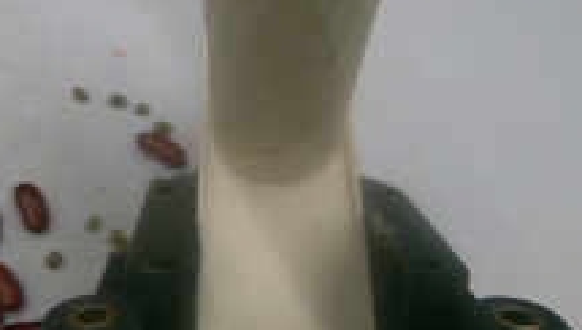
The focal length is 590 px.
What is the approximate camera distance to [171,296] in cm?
7.8

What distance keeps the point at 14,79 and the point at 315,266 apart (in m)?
0.143

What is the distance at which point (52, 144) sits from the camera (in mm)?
178

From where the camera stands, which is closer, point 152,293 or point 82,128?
point 152,293

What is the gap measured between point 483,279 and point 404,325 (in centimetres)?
13.8

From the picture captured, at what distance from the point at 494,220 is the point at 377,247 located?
5.83 inches

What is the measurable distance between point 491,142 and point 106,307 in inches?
8.40

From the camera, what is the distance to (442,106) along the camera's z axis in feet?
0.848

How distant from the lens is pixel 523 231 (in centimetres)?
23.0

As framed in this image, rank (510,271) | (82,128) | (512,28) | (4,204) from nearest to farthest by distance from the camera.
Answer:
1. (4,204)
2. (82,128)
3. (510,271)
4. (512,28)

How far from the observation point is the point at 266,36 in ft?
0.270

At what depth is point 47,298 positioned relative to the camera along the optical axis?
5.83 inches

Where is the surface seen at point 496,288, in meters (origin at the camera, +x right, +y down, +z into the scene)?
(0.070, 0.043, 0.209)

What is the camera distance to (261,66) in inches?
3.43

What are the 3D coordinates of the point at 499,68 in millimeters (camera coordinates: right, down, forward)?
(96, -44, 290)

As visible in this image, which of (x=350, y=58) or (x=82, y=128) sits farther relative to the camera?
(x=82, y=128)

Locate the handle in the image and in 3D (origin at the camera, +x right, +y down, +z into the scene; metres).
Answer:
(288,220), at (-0.001, 0.009, 0.096)

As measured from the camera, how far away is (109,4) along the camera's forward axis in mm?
226
